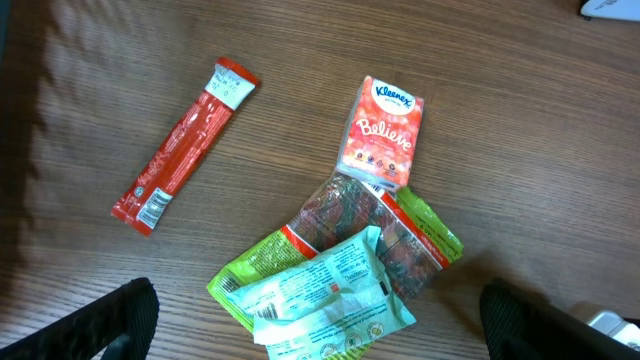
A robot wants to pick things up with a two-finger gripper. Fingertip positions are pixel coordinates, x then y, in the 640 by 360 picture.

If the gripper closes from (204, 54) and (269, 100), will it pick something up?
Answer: No

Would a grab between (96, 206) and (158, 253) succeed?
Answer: No

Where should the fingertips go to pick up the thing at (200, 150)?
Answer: [[157, 127], [215, 167]]

